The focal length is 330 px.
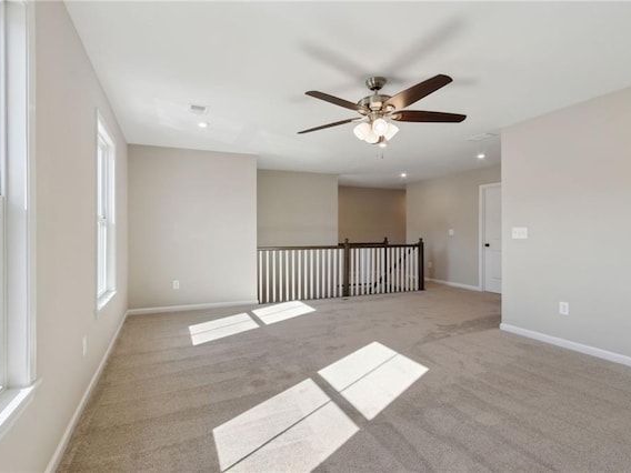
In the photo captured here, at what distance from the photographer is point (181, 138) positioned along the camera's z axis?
4.36 m

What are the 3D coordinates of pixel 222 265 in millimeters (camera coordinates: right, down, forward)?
(-1467, 463, 5115)

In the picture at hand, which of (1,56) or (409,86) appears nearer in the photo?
(1,56)

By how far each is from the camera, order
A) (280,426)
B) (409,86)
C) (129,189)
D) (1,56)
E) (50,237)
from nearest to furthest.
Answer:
(1,56)
(50,237)
(280,426)
(409,86)
(129,189)

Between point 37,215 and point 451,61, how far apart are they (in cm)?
277

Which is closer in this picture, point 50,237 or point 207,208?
point 50,237

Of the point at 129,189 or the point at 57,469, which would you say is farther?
the point at 129,189

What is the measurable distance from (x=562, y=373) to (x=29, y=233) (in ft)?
12.4

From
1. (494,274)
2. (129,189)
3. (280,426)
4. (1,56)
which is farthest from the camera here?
(494,274)

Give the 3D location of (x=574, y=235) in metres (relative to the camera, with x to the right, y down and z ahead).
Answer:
(2.60, -0.01, 3.41)

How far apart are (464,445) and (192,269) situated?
4.15 metres

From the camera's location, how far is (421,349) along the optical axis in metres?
3.36

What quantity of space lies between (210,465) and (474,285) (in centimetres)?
649

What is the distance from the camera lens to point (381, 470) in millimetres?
1657

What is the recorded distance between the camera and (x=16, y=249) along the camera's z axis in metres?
1.29

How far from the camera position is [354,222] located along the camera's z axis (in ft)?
32.0

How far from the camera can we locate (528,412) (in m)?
2.21

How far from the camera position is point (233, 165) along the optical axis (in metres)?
5.18

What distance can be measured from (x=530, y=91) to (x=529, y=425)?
8.98ft

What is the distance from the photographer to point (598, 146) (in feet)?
10.6

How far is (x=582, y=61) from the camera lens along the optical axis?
254 centimetres

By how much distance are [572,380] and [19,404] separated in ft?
11.7

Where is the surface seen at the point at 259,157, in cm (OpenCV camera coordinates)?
(-96, -135, 554)
